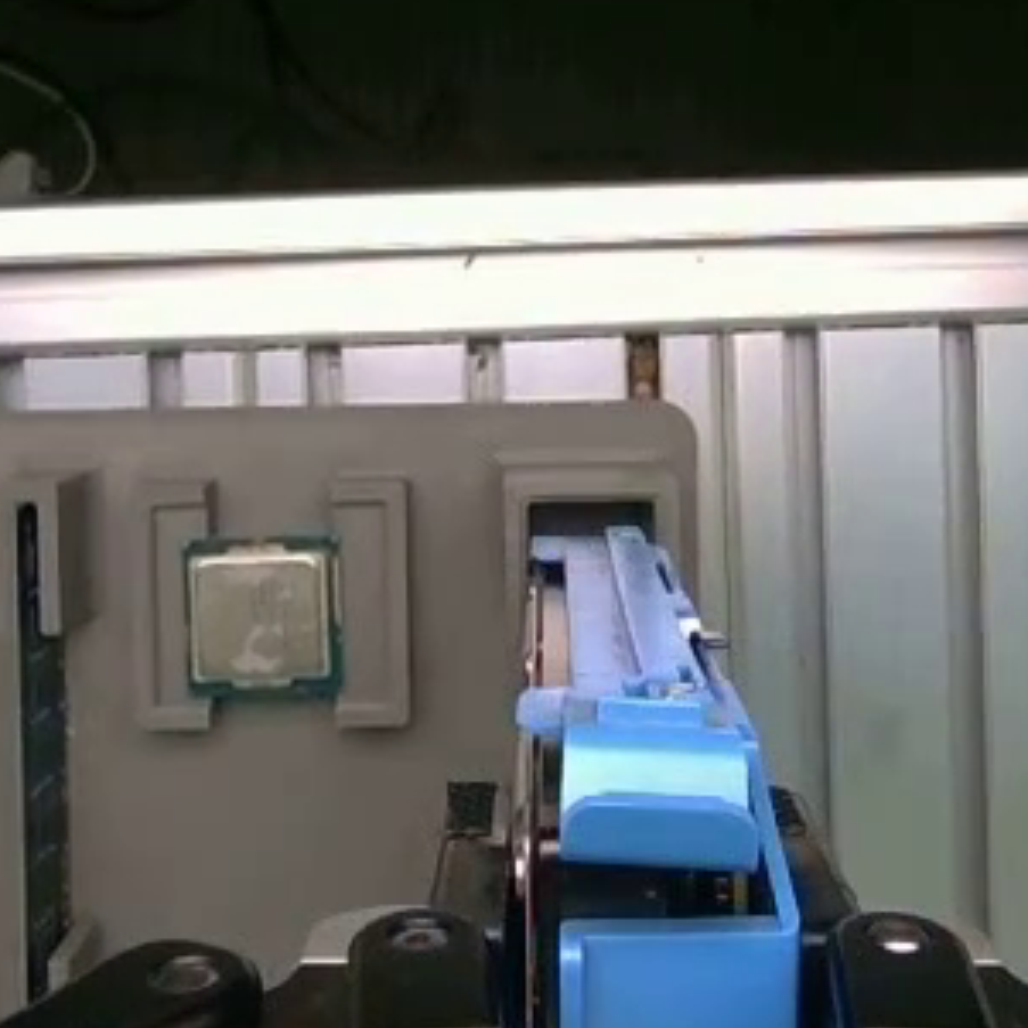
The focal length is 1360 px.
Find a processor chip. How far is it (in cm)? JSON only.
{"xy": [257, 595], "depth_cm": 31.9}
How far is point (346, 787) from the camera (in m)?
0.332
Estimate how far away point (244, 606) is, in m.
0.319
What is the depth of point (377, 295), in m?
0.340
